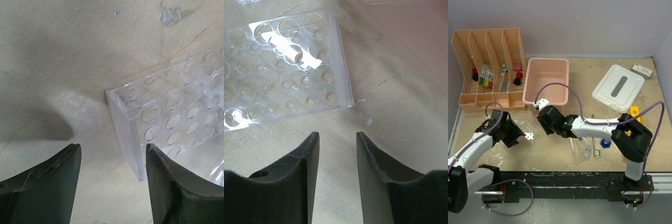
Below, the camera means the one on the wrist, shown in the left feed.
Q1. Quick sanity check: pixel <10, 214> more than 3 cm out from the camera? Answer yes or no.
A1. yes

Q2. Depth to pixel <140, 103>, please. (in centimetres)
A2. around 16.7 cm

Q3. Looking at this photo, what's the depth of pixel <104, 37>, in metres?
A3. around 0.124 m

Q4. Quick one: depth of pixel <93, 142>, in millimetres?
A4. around 169 mm

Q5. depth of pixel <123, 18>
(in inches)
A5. around 4.8 in

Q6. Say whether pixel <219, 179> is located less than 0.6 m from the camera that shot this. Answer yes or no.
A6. yes

